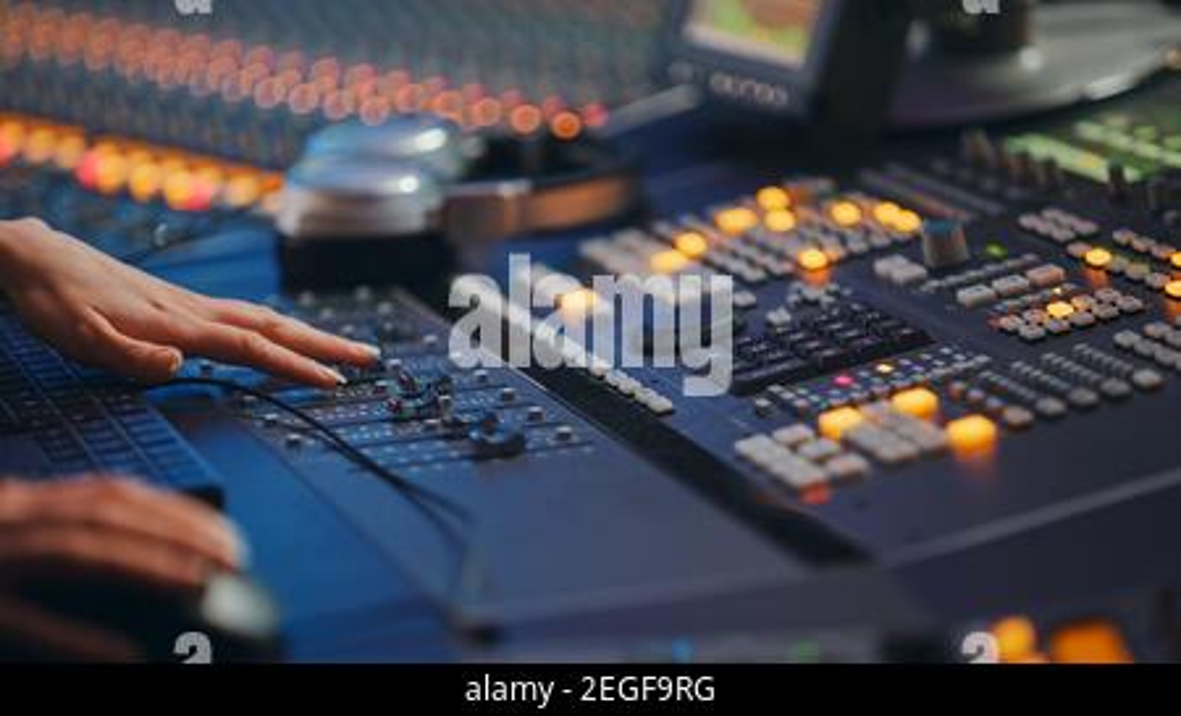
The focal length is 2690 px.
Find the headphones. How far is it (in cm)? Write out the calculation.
Location: (447, 184)
Edge pixels: (284, 190), (636, 179)
Size in the image = √((636 - 284)² + (190 - 179)²) = 352 px
Real size ≈ 19.0 cm
Depth = focal length · real size / size in the image = 2690 · 19.0 / 352 = 145.2 cm
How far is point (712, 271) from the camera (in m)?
1.37
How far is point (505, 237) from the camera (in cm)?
146.0
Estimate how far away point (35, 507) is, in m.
1.02
